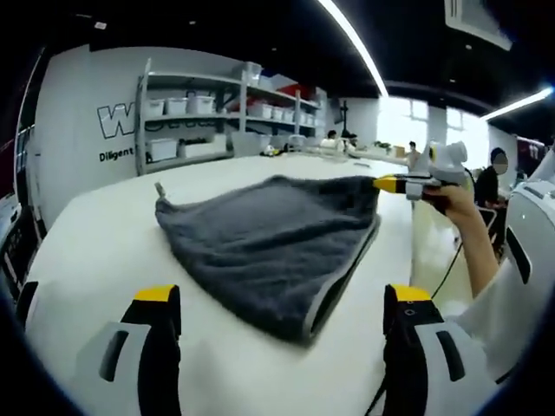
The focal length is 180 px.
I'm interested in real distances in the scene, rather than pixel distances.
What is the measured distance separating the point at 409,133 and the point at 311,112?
3184mm

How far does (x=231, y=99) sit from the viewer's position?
9.513ft

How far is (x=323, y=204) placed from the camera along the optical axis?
39.1 cm

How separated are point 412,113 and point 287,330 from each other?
642.7 centimetres

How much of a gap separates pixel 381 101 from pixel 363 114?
833 millimetres

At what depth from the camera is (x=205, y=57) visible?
2186 millimetres

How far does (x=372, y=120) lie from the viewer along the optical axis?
5.08 metres

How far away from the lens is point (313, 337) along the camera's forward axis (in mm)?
129

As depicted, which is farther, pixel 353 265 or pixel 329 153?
pixel 329 153

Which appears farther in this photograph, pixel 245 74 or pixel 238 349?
pixel 245 74

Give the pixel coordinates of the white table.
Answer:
(87,225)

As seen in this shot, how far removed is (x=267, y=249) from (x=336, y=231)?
114 millimetres

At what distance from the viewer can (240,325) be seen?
0.14m

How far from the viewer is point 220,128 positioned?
9.574 ft

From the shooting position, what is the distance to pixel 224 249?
23.0 centimetres

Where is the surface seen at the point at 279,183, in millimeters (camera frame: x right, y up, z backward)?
(-5, 68, -510)

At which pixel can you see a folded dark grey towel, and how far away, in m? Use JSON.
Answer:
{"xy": [260, 238], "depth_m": 0.250}

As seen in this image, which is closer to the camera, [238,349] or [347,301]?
[238,349]

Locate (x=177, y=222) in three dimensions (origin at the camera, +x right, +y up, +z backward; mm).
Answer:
(-170, -23, -265)
